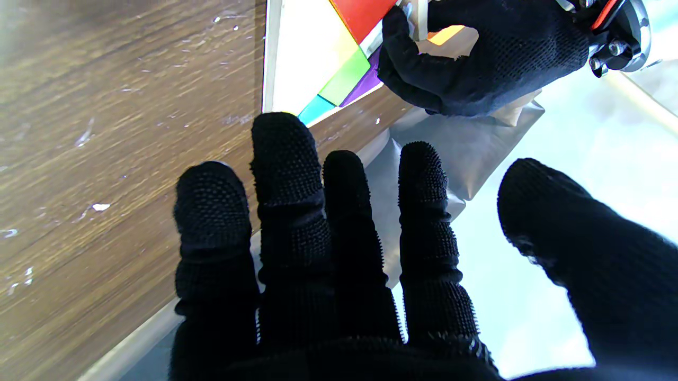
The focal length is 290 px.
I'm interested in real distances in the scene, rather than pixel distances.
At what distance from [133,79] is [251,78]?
0.072m

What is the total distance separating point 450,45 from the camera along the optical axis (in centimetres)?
45.5

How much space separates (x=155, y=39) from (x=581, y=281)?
0.562 feet

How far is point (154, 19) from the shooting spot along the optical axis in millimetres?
119

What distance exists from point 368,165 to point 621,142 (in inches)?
26.84

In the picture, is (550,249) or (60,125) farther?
(60,125)

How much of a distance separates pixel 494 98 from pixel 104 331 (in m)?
0.449

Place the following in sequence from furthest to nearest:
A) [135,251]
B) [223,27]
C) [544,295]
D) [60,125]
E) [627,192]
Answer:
[627,192]
[544,295]
[135,251]
[223,27]
[60,125]

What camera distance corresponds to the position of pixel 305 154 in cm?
7.6

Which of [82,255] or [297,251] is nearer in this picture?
[297,251]

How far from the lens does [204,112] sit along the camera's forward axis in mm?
182

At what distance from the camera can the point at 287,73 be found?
196mm

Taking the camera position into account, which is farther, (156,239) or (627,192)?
(627,192)

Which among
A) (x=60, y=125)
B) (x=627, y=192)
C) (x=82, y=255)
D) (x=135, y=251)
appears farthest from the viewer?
(x=627, y=192)

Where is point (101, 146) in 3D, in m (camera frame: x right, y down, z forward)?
(-0.125, -0.021, 0.146)

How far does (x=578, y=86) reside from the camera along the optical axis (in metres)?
0.782

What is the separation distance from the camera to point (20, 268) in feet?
0.540

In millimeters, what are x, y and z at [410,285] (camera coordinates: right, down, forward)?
(24, 37, 108)

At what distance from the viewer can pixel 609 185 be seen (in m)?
0.701

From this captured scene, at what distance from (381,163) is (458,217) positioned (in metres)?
0.204

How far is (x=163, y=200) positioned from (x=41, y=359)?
0.205 metres

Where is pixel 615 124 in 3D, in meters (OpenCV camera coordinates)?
(0.712, -0.168, 0.754)

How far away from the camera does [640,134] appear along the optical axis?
74.7cm
